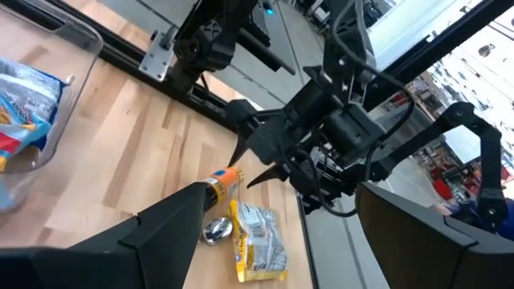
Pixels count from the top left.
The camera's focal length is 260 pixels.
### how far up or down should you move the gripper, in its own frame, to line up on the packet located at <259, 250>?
Down: 0.238 m

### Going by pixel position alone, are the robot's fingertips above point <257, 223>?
Yes

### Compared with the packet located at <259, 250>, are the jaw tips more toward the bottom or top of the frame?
Top

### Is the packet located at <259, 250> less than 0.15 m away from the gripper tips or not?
No

